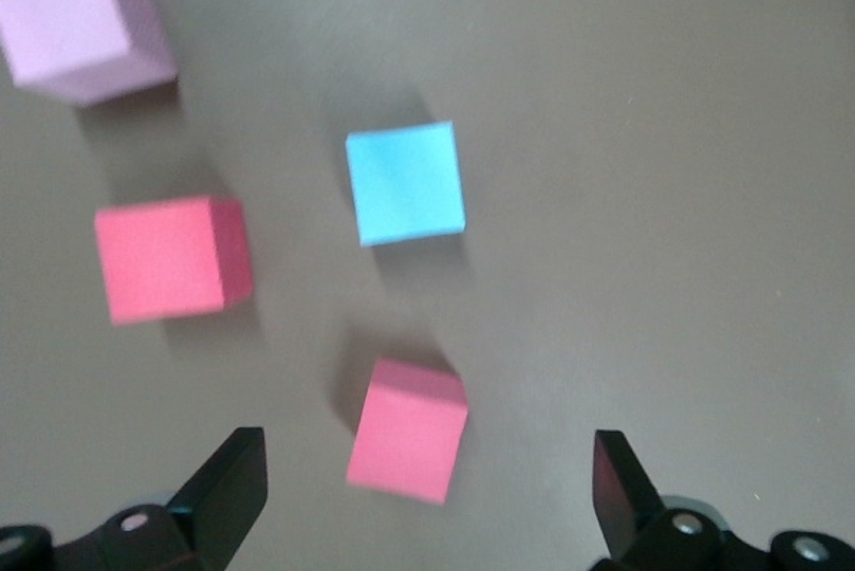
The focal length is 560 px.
Input: Could you check whether the gripper is right or left of the pinkish cube near x=413, y=417 in this image?
A. right
B. left
Output: A
Input: Which is the closer of the light blue block near x=407, y=187 and the gripped pink cube near x=81, y=29 to the gripper's fingertips?
A. the light blue block
B. the gripped pink cube
Output: A
Input: Is the gripped pink cube near x=81, y=29 located up or down from the pinkish cube near x=413, y=417, as seen in the picture?
A. down
B. up
Output: B
Input: Would the fingertips overshoot the level of the pinkish cube near x=413, y=417 were the gripper moved 9 cm forward along its axis?
A. No
B. Yes
Output: A
